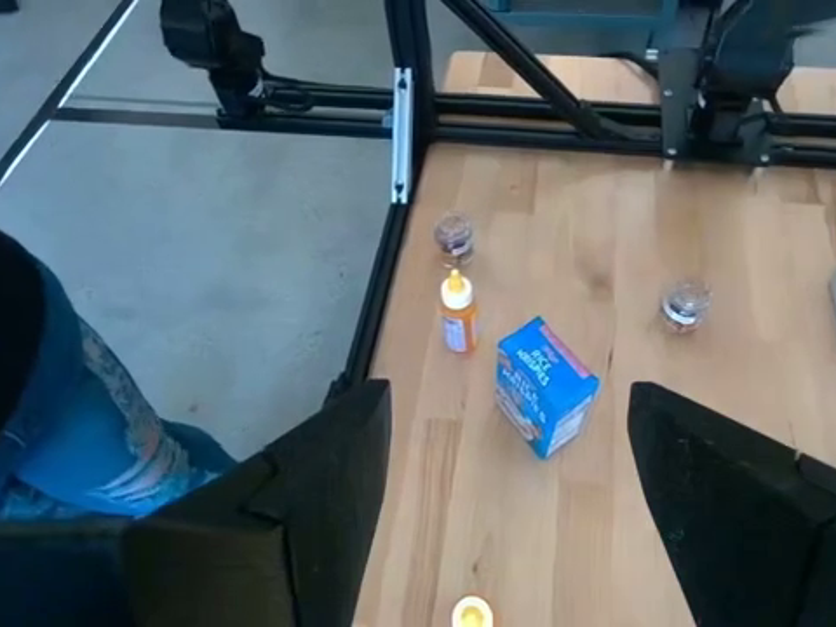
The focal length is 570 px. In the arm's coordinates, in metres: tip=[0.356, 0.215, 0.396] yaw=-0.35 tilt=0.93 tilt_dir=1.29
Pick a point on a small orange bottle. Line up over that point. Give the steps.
Small orange bottle: pixel (457, 314)
Spot straight below the gripper: (516, 605)
Gap right in the picture ≈ -0.044 m
Gap up in the picture ≈ 0.229 m
Picture right, in the arm's axes = (cos(yaw), sin(yaw)) = (cos(-0.35), sin(-0.35)) = (0.939, -0.343)
Picture up, in the arm's axes = (-sin(yaw), cos(yaw)) = (0.343, 0.939)
Move = gap right * picture right + gap up * picture up = -0.044 * (0.939, -0.343) + 0.229 * (0.343, 0.939) = (0.037, 0.230) m
New position = tip + move = (0.356, 0.215) + (0.037, 0.230) = (0.393, 0.445) m
Length of the move = sqrt(0.037^2 + 0.230^2) = 0.233 m
Lined up already (within 0.02 m)? 0.233 >= 0.02, so no
